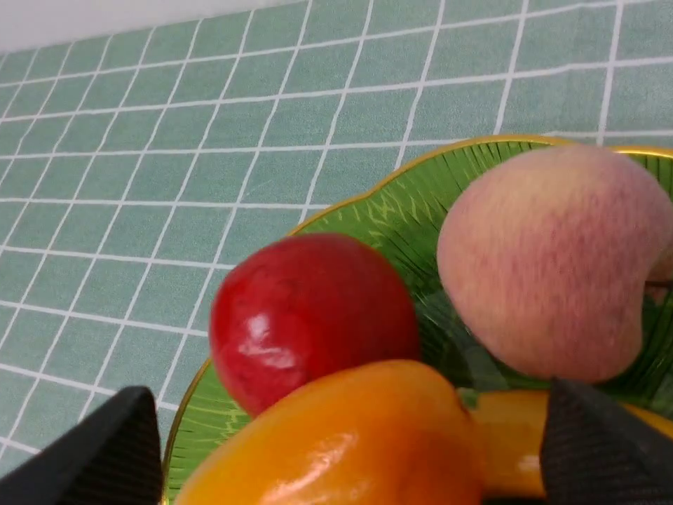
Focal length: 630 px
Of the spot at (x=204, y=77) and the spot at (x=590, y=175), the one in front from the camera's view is the spot at (x=590, y=175).
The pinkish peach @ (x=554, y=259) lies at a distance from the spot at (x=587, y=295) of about 0.6 in.
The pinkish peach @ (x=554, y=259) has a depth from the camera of 7.8 in.
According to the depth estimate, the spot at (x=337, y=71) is 16.1 in from the camera.
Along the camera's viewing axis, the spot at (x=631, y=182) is 8.0 in out.
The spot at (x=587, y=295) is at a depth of 7.6 in.
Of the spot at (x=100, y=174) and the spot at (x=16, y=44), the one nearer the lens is the spot at (x=100, y=174).
